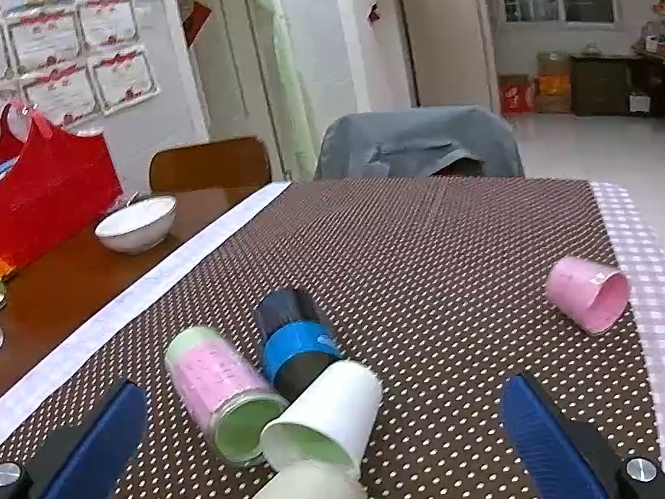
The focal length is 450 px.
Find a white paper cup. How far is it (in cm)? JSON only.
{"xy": [326, 425], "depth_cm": 27.4}
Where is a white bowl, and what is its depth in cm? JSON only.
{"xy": [149, 230], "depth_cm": 77.0}
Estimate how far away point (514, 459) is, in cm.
28.2
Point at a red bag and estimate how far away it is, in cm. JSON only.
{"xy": [61, 180], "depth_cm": 96.0}
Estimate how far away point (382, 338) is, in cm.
44.5
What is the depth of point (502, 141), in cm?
95.3
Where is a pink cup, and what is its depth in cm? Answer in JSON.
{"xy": [587, 292], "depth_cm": 36.2}
